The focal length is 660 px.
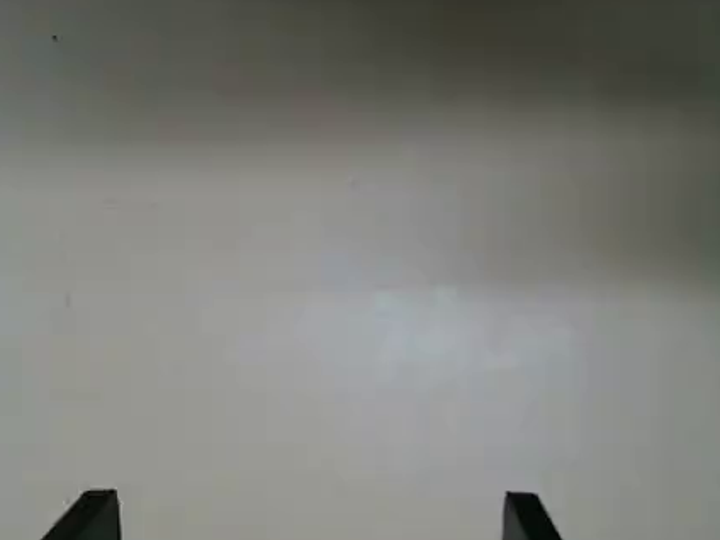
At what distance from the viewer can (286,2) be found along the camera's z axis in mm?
472

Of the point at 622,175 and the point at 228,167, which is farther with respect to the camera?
the point at 622,175

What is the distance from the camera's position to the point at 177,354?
1.646ft

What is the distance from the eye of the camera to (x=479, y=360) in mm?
540

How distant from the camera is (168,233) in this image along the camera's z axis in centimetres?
48.6

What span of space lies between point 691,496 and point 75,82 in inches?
24.38

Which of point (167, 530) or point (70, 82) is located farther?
point (167, 530)

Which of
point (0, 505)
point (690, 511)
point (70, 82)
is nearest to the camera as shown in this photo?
point (70, 82)

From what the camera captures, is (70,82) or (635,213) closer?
(70,82)

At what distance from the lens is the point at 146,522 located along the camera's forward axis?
0.52 meters

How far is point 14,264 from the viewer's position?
472 millimetres

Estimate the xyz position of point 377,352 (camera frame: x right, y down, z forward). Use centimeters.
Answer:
(1.4, 6.6, 52.6)

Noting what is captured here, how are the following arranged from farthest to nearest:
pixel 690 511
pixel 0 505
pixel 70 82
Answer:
1. pixel 690 511
2. pixel 0 505
3. pixel 70 82

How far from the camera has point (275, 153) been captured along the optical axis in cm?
48.8

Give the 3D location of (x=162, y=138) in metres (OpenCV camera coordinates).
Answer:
(-0.142, -0.095, 0.474)

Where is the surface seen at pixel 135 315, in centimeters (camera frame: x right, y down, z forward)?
(-16.9, 3.4, 49.2)

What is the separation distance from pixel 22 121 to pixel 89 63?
6.2 cm

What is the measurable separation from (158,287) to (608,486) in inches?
16.58

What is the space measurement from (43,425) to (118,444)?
5.7cm

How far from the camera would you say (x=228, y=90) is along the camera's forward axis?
0.48 meters

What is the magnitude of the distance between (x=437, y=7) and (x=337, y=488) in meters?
0.38

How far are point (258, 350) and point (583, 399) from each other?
0.28 meters

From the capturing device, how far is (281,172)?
1.611 ft
